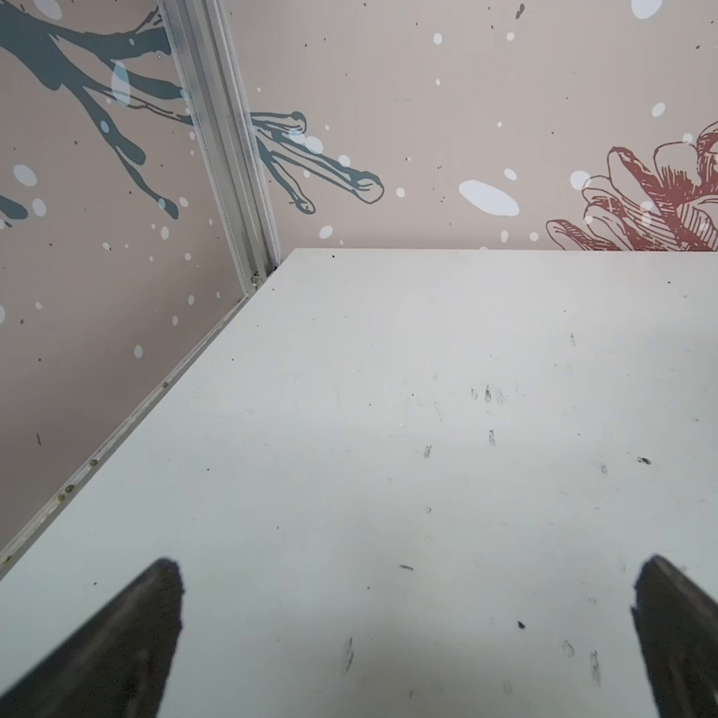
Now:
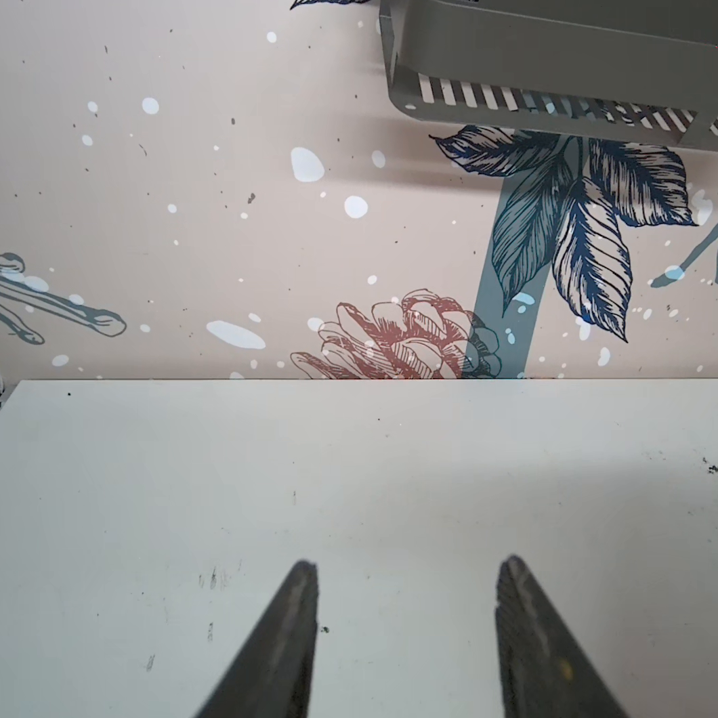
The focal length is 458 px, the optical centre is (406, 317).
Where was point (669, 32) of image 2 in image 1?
out of view
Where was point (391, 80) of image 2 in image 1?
out of view
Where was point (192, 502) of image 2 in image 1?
[453, 334]
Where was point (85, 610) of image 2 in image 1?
[357, 400]
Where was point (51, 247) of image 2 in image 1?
[329, 101]
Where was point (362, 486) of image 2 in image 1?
[662, 337]
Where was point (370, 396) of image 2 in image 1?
[652, 264]
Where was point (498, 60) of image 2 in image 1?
out of view
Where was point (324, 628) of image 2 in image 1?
[642, 461]
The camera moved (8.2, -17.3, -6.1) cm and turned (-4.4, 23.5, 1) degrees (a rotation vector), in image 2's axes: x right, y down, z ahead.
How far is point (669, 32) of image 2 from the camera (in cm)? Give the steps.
In image 1: out of view, so can't triangulate
Estimated depth ≈ 36.8 cm
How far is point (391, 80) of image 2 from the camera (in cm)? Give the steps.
In image 1: out of view, so can't triangulate
Estimated depth ≈ 28.3 cm
